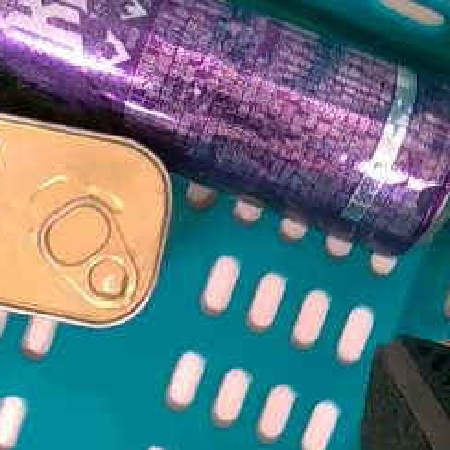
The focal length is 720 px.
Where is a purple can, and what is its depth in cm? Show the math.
Location: (303, 128)
Edges: (184, 173), (244, 8)
Apparent span = √((244 − 184)² + (173 − 8)²) = 176 px
Actual span ≈ 5.1 cm
Distance from the camera = focal length × actual span / apparent span = 720 × 5.1 / 176 = 20.9 cm
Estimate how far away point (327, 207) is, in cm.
21.9
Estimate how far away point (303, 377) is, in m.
0.266
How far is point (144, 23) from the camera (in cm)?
20.4
